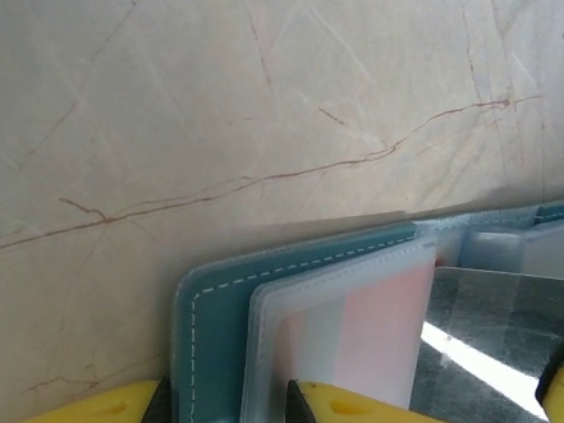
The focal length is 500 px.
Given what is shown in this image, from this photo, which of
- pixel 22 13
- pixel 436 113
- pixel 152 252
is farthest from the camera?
pixel 436 113

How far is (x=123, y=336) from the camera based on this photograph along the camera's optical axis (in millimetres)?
82

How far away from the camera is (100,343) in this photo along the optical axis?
80mm

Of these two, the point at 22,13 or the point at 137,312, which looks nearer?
the point at 22,13

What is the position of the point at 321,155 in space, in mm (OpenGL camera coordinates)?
(7, 10, -95)

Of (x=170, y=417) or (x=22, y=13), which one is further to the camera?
(x=170, y=417)

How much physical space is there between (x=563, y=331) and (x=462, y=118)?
5.5cm

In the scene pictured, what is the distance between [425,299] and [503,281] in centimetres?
1.8

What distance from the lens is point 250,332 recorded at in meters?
0.090

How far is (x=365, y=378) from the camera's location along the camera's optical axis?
114 mm

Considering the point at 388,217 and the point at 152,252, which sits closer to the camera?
the point at 152,252

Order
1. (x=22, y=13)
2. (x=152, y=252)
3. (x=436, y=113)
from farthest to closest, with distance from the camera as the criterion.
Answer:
1. (x=436, y=113)
2. (x=152, y=252)
3. (x=22, y=13)

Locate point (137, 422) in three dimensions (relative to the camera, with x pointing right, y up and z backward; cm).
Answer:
(-2.1, -3.0, -7.0)

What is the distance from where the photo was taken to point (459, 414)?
0.434 ft

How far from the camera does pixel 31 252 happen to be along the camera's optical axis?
6.9 cm

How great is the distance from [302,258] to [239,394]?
0.028 meters

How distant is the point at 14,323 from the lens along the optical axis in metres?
0.070

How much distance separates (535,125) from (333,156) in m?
0.066

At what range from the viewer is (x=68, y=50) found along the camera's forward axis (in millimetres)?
64

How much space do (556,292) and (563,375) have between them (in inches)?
0.74

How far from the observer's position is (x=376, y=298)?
0.355ft

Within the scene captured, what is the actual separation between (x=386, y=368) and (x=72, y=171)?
0.085 meters

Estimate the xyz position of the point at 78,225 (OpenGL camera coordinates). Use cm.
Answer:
(-3.0, -0.2, -7.2)
